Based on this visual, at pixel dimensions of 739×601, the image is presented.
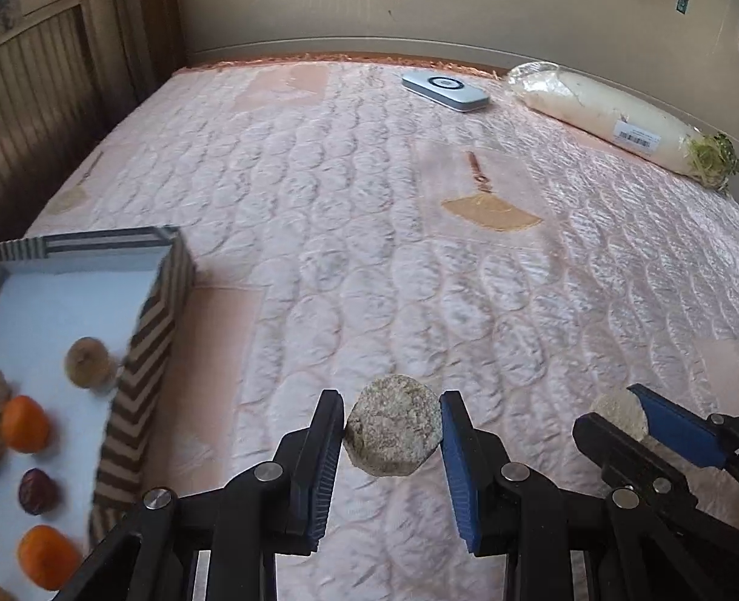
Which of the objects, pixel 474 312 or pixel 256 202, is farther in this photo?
pixel 256 202

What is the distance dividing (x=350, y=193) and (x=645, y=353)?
0.228 metres

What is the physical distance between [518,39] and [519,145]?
44.1cm

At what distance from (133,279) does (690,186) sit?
0.574 metres

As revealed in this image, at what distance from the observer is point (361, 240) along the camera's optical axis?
9.03 inches

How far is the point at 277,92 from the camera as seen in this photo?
37.6 centimetres

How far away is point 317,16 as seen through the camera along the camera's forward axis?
1.785 feet

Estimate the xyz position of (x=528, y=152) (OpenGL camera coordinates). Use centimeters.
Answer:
(15.1, 14.5, -31.7)

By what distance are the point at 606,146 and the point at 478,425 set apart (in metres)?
0.370

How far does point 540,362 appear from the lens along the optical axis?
18.1 centimetres

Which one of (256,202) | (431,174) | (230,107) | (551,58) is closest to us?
(256,202)

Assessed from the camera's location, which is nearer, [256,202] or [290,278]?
[290,278]

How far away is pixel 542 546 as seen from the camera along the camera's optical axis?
51mm

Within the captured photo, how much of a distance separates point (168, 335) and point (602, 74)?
0.868 metres

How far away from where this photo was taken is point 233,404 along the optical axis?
0.537 ft

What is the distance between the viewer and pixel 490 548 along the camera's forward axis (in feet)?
0.205

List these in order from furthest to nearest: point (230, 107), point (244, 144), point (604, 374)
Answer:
point (230, 107)
point (244, 144)
point (604, 374)

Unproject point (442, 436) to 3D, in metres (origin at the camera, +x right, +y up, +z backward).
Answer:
(0.022, -0.042, -0.108)

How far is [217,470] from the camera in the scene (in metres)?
0.144

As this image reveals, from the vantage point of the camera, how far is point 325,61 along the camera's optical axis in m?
0.449

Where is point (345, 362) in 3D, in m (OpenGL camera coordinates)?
(-0.012, -0.030, -0.180)

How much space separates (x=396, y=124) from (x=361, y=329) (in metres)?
0.226

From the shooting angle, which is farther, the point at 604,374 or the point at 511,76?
the point at 511,76
